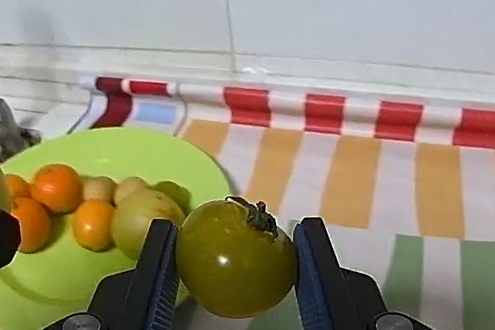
how wide the small green tomato is (cm)? 2.5 centimeters
